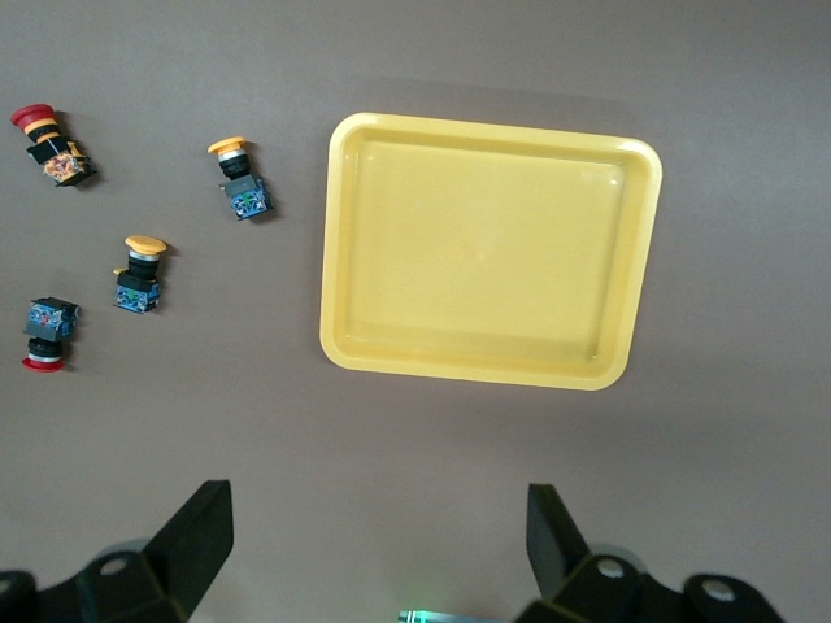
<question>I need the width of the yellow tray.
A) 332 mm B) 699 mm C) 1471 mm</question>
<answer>A) 332 mm</answer>
